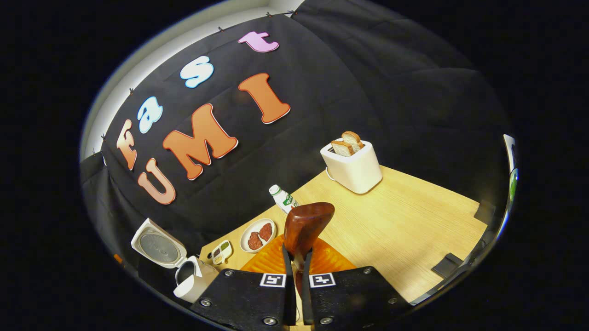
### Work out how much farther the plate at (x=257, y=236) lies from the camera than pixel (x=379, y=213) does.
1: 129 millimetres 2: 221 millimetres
2

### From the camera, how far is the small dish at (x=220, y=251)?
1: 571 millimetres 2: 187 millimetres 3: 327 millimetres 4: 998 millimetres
1

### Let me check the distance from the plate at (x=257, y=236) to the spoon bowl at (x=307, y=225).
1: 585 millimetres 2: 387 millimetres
1

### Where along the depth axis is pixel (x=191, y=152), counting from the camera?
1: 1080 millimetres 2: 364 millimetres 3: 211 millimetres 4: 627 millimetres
4

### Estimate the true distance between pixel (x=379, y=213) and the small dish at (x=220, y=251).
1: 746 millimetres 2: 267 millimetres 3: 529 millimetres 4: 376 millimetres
1

